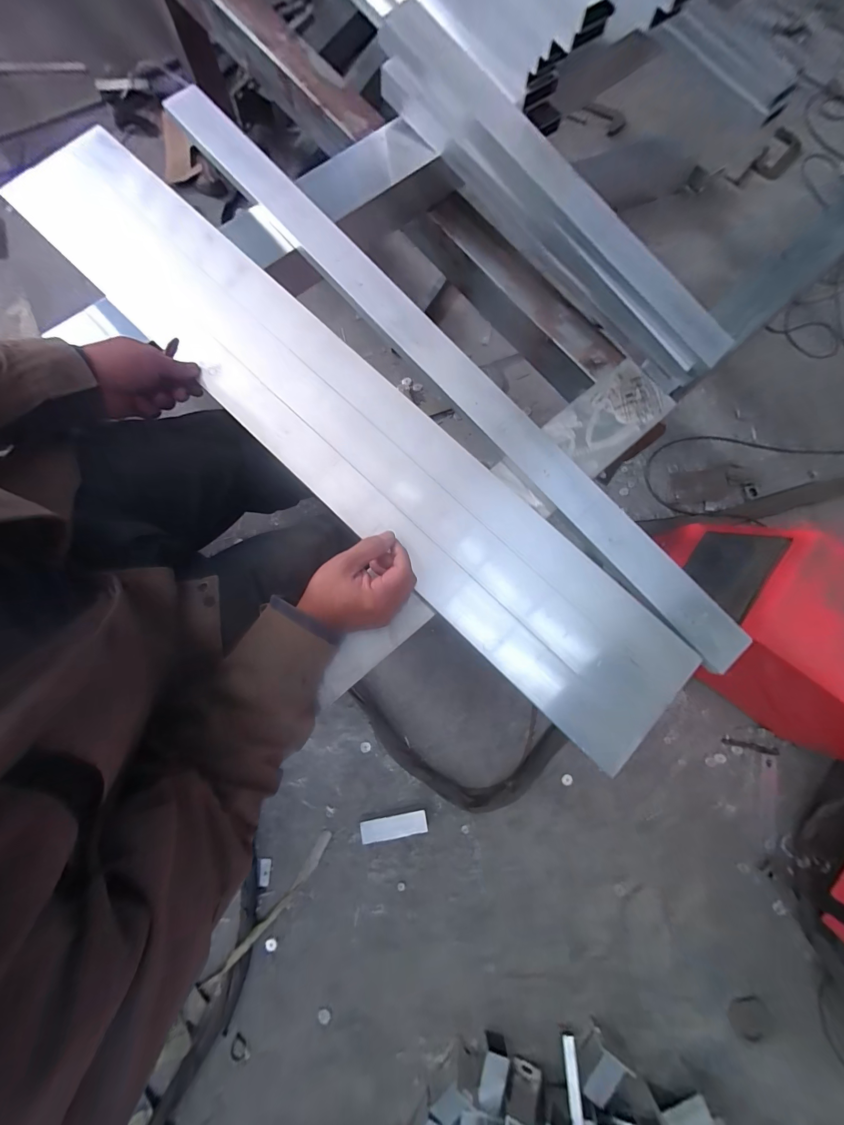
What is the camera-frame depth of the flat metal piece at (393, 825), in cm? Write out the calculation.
Edge pixels: (360, 834), (427, 821)
Actual size parallel to the image plane ≈ 17.0 cm
Size in the image = √((427 − 360)² + (834 − 821)²) = 68 px
Focal length ≈ 360 px
Depth = focal length × actual size / size in the image = 360 × 17.0 / 68 = 90.0 cm
